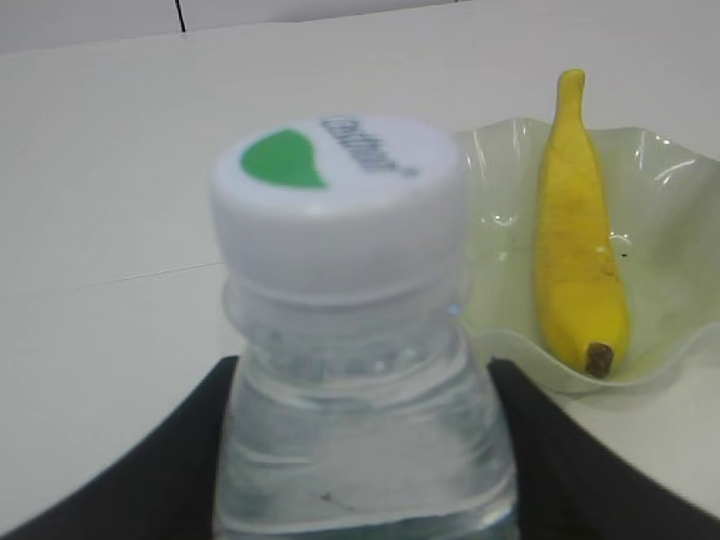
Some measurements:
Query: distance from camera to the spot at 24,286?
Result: 14.7 inches
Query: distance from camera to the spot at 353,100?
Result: 23.1 inches
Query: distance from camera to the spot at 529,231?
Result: 14.3 inches
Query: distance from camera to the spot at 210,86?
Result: 25.3 inches
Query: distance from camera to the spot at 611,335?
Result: 9.5 inches
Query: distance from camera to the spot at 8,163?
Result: 20.4 inches
